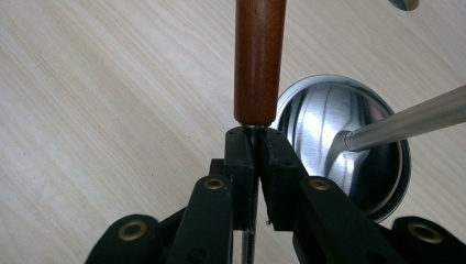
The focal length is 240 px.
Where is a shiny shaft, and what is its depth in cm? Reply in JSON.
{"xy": [437, 113], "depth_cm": 13.3}
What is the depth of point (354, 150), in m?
0.204
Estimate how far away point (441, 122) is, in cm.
13.4
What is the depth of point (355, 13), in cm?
27.6
